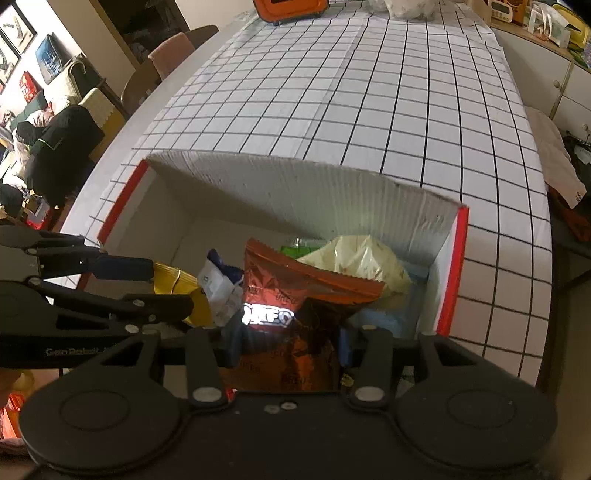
the surface at (495, 357) depth value (cm) = 18.2
the surface at (307, 200) depth value (cm) = 21.1
3D distance between the surface at (418, 120) and the surface at (348, 241) (cm) = 23.7
the surface at (391, 281) vs the surface at (110, 320) farther = surface at (391, 281)
3D dist the surface at (194, 294) to the surface at (307, 200) (cm) = 11.0
measured depth of the surface at (418, 120) (cm) = 30.6
distance between the surface at (110, 320) and the surface at (391, 281) (cm) = 17.4
camera-to-surface at (348, 241) distance (cm) = 19.5
